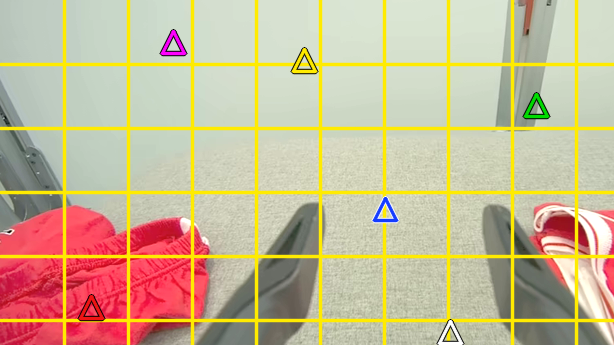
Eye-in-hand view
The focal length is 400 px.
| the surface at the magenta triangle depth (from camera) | 0.79 meters |
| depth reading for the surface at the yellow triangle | 0.75 meters |
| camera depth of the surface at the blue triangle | 0.33 meters |
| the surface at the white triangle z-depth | 0.22 meters |
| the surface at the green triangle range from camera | 0.69 meters |
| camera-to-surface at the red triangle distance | 0.26 meters |
